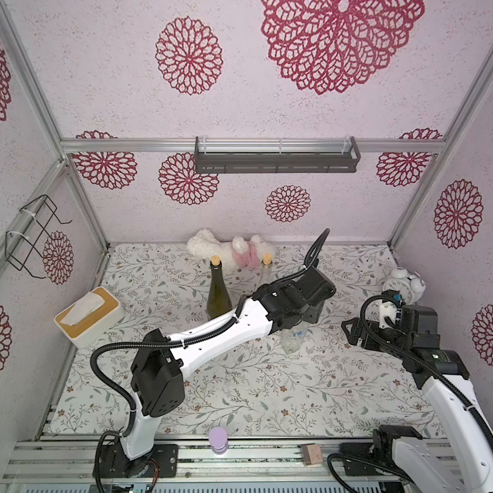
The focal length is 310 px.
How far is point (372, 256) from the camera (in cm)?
120.2
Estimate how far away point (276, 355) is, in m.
0.936
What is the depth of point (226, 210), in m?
1.168
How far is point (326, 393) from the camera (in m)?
0.863
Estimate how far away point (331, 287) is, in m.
0.599
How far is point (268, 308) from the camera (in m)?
0.544
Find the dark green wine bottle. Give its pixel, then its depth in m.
(217, 296), 0.819 m
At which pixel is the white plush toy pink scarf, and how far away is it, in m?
(240, 253), 1.055 m
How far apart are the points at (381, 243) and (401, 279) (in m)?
0.329
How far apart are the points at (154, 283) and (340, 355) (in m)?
0.678
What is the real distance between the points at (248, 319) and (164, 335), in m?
0.141
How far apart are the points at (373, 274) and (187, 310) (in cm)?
69.7
